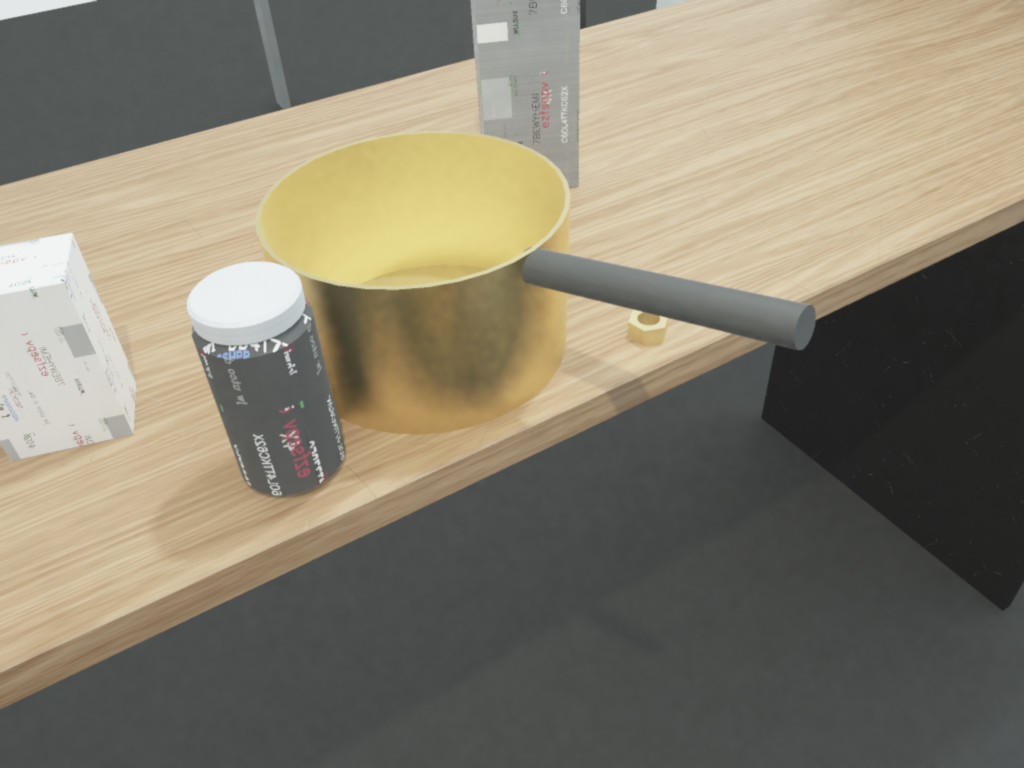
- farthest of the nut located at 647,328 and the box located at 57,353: The nut
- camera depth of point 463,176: 64.9 cm
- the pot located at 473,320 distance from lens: 50.8 cm
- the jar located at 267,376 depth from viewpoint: 45.9 cm
